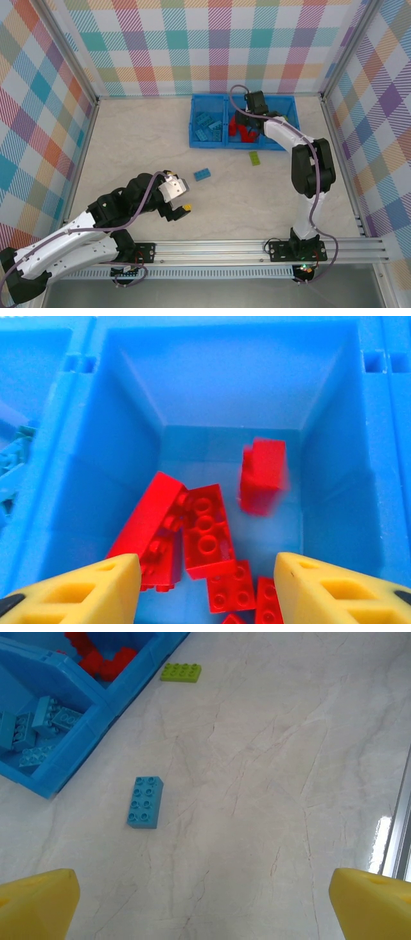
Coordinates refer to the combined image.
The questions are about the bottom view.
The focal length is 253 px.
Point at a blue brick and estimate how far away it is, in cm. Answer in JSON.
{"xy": [145, 802], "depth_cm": 30.5}
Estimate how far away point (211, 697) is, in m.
0.390
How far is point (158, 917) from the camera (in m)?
0.263
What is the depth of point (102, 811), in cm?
33.4
